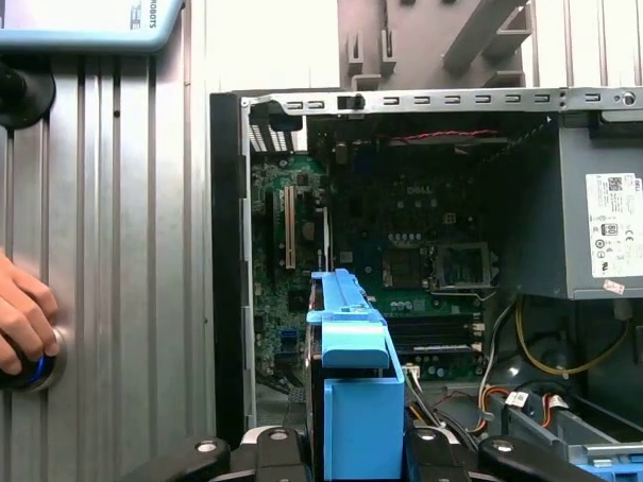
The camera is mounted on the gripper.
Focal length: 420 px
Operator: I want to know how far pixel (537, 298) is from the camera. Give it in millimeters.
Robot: 461 mm
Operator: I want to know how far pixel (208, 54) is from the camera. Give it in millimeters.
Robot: 479 mm
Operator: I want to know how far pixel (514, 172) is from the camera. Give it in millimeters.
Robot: 389 mm
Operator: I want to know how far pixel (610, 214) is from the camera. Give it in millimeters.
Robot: 314 mm
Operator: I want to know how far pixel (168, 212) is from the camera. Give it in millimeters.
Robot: 467 mm
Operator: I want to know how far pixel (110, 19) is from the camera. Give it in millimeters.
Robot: 445 mm
